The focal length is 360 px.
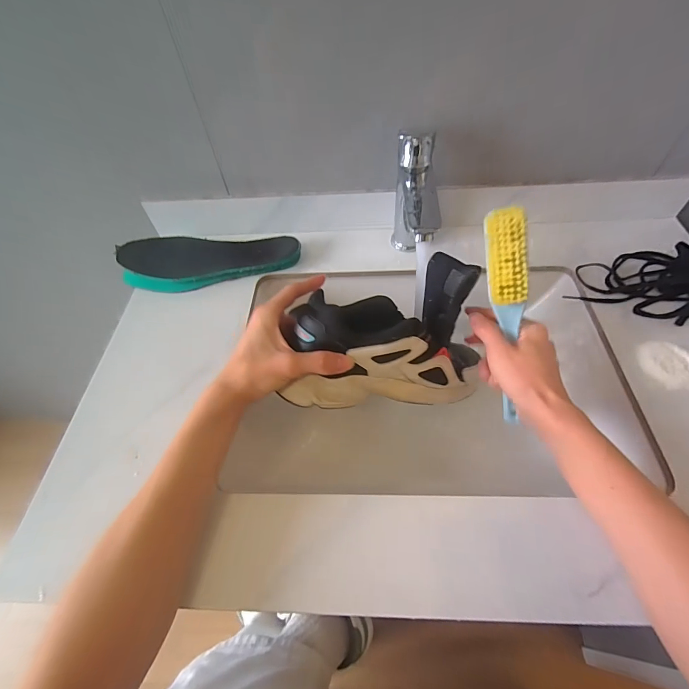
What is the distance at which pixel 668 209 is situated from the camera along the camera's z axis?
1.719ft

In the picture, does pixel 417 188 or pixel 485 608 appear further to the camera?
pixel 417 188

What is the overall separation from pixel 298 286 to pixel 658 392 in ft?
1.303

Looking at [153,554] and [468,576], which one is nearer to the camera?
[153,554]

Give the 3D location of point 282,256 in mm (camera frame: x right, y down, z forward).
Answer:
(-91, -129, 524)

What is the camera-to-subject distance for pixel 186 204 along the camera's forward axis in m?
0.547

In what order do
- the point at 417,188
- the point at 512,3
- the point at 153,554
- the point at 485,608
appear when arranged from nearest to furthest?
the point at 153,554, the point at 485,608, the point at 417,188, the point at 512,3

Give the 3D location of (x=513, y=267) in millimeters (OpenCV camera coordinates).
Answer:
(161, -73, 342)

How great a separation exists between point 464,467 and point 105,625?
0.405 meters

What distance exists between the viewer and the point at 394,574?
334 mm

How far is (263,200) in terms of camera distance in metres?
0.538

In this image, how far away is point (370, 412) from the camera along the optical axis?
0.504 m

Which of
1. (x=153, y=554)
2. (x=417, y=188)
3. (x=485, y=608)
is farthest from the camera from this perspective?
(x=417, y=188)

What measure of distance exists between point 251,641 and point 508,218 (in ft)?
1.949

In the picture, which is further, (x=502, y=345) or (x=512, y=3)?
(x=512, y=3)

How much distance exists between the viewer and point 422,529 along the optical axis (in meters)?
0.353

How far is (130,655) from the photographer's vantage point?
261mm

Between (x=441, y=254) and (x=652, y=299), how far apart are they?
0.889 feet

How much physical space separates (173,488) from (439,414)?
0.344m

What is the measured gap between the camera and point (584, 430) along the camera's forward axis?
12.27 inches

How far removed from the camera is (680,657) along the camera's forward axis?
0.250 m

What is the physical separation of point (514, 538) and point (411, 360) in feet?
0.641

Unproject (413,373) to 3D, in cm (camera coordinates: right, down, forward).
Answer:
(7.9, 3.4, 41.4)
